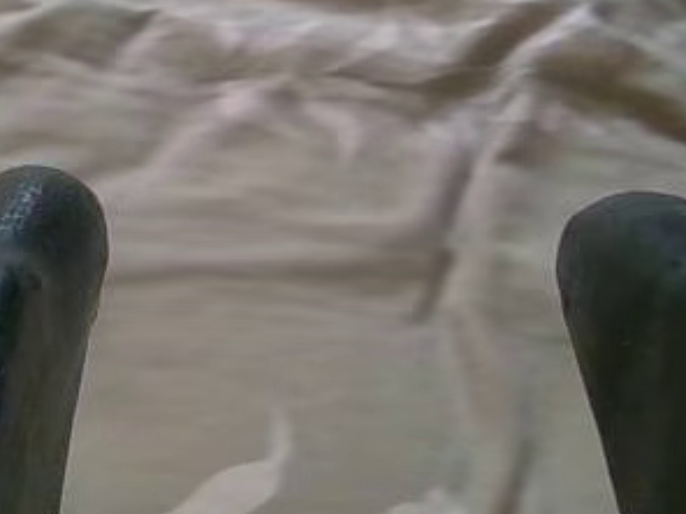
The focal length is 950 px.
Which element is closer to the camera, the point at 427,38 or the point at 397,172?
the point at 397,172

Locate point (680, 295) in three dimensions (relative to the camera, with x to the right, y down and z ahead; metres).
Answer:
(0.028, 0.003, 0.080)

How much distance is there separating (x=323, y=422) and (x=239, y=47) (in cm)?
18.3

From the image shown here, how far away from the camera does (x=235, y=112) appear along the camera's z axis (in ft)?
1.28

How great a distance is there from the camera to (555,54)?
41.7 centimetres

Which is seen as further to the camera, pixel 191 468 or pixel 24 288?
pixel 191 468

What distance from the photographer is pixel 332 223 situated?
0.36m

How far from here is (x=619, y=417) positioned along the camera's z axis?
0.10 metres

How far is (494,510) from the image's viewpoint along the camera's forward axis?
30.2cm

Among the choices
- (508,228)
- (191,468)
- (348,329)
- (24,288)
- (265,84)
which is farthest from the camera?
(265,84)

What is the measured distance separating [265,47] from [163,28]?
4.8 cm

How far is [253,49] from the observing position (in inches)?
16.21

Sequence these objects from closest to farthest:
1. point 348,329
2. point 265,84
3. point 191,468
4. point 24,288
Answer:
point 24,288 < point 191,468 < point 348,329 < point 265,84

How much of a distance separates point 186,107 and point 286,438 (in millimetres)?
154

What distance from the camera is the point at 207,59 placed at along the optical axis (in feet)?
1.33

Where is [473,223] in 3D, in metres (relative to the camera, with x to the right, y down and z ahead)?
(0.050, -0.013, 0.366)

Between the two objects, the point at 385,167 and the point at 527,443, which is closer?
the point at 527,443

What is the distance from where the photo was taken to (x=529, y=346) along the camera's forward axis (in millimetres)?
336

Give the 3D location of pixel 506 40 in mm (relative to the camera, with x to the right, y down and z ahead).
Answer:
(74, -98, 424)

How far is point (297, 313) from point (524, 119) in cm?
13.7

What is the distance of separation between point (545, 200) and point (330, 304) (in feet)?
0.33

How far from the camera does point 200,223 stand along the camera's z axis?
0.35 metres

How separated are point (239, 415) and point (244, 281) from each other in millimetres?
52
